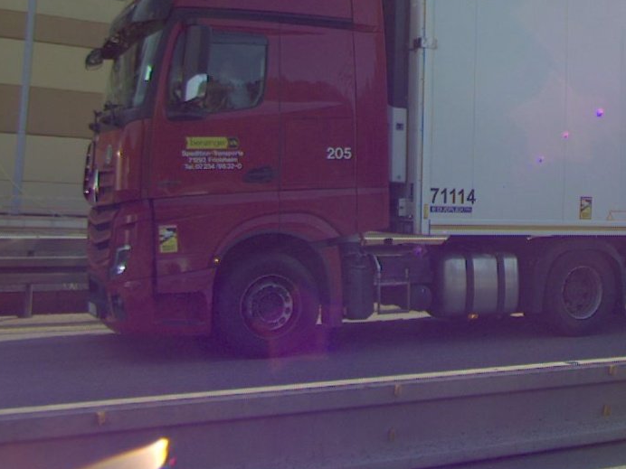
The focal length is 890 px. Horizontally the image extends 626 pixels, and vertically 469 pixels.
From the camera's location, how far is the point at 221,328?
28.1 ft

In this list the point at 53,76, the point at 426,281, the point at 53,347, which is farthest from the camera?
the point at 53,76

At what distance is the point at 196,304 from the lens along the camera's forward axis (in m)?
8.49

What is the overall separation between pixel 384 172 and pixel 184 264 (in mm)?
2261

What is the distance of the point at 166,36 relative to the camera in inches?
326

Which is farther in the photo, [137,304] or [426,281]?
[426,281]

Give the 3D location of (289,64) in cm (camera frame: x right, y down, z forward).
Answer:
(-20, -156, 861)

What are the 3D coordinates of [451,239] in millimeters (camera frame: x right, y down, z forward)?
(1563, 63, 9904)

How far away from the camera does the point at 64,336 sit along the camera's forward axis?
960 cm

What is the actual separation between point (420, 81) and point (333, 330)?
9.14 feet

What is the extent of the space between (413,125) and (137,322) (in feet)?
10.5

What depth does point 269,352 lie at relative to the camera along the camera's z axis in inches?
338

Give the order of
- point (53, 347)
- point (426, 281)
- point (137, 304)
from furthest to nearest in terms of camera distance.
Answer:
point (426, 281) → point (53, 347) → point (137, 304)

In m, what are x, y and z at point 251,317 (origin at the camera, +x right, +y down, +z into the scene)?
(-0.54, 0.74, 8.64)

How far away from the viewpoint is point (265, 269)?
339 inches

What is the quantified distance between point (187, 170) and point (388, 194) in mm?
2069

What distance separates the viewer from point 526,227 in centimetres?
954

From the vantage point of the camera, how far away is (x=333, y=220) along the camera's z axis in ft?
29.1

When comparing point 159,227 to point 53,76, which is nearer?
point 159,227

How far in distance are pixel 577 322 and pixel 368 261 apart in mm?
2678

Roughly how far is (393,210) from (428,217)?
42 cm

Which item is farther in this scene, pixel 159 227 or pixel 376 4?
pixel 376 4

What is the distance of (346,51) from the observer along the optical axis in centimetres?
880
